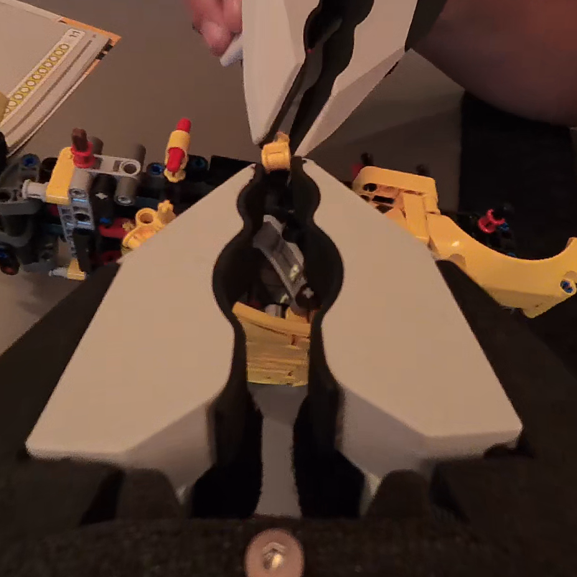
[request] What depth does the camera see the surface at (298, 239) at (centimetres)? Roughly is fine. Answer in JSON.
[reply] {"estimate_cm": 18}
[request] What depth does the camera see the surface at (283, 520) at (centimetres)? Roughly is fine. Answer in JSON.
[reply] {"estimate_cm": 6}
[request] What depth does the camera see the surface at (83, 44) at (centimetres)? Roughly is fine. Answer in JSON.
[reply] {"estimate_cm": 36}
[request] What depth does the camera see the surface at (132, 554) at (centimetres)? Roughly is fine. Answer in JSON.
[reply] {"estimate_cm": 5}
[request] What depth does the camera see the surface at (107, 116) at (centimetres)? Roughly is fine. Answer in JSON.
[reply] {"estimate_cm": 33}
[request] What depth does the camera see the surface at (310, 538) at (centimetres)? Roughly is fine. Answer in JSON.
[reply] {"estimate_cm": 6}
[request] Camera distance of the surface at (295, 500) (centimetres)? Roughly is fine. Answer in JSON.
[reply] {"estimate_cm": 24}
